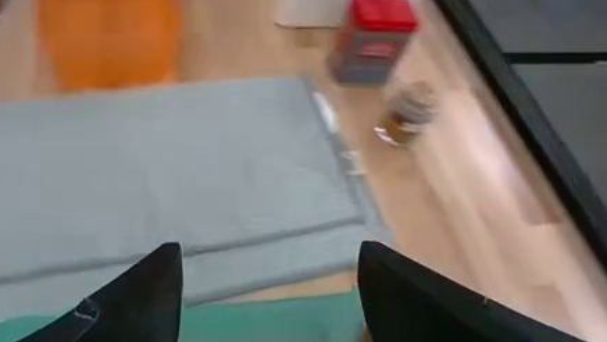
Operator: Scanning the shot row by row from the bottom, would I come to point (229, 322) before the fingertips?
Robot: Yes.
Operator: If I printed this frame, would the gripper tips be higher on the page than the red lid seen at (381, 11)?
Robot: No.
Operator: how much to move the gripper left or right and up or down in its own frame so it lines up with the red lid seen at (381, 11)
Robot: Right 12.6 centimeters, then up 6.2 centimeters.
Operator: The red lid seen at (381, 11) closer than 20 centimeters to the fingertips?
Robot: No.
